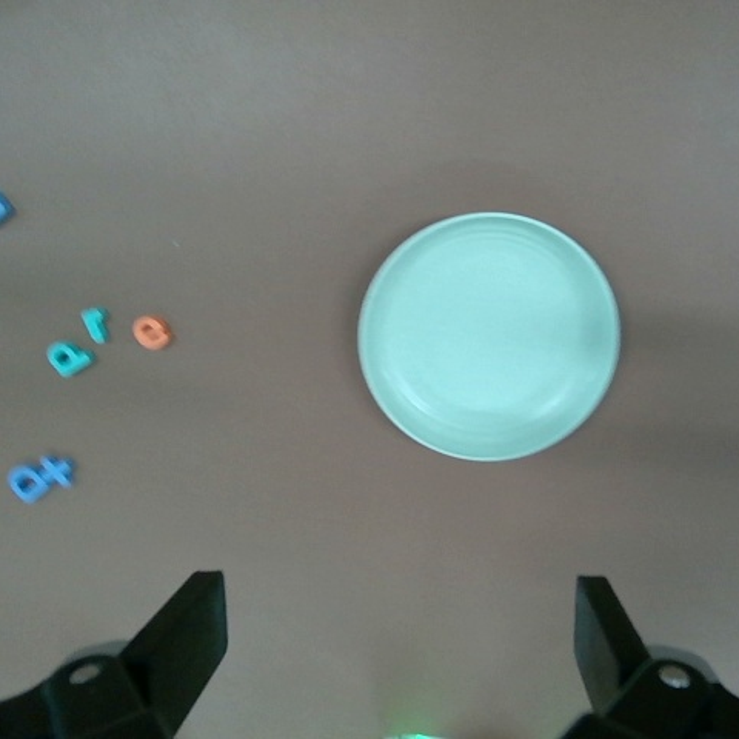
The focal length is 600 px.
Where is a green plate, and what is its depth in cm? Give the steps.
Location: (491, 316)
Edges: (359, 336), (619, 336)
Size in the image = 619 - 359 = 260 px
Actual size ≈ 20.0 cm
Distance from the camera = focal length * actual size / size in the image = 600 * 20.0 / 260 = 46.2 cm
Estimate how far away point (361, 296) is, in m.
0.48
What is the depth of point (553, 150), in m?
0.44
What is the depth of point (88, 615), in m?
0.59
